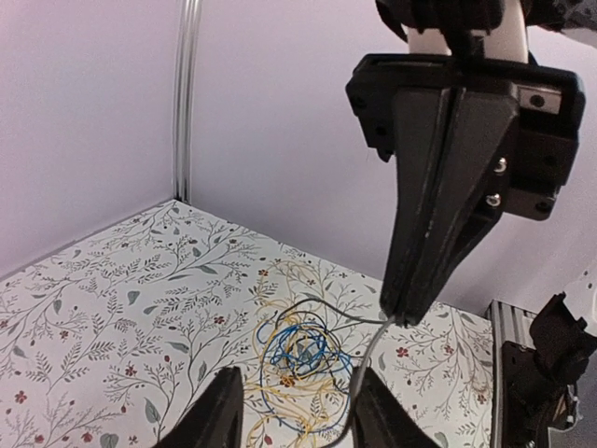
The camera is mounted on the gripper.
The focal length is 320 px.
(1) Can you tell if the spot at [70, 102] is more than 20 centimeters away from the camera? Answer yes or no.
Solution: Yes
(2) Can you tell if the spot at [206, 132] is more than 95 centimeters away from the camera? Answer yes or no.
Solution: No
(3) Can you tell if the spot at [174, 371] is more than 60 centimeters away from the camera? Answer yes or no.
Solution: No
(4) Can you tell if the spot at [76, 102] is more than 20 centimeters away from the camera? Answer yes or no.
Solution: Yes
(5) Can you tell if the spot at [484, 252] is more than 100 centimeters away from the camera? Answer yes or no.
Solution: No
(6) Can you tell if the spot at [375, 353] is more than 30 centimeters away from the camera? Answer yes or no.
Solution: Yes
